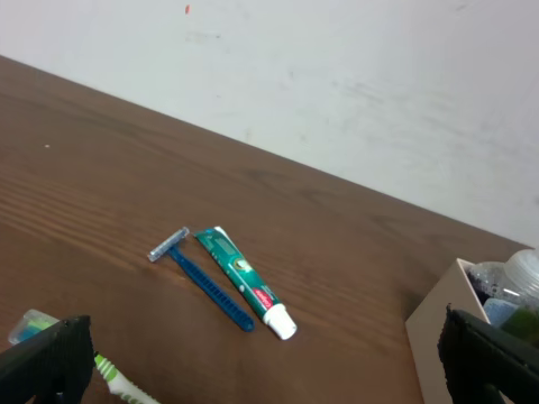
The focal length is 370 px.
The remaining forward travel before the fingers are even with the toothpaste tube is 18.0cm.
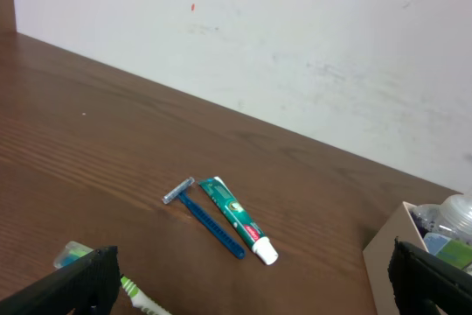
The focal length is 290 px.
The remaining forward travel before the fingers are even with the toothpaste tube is 17.8cm.
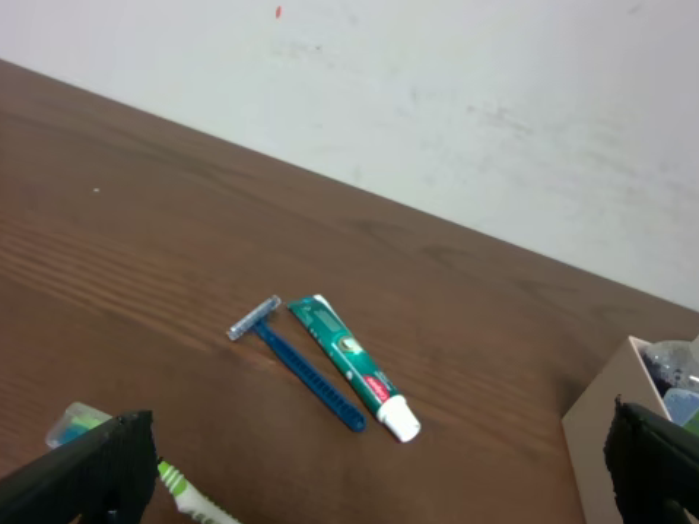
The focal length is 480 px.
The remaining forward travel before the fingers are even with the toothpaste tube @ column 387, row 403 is 16.4cm.
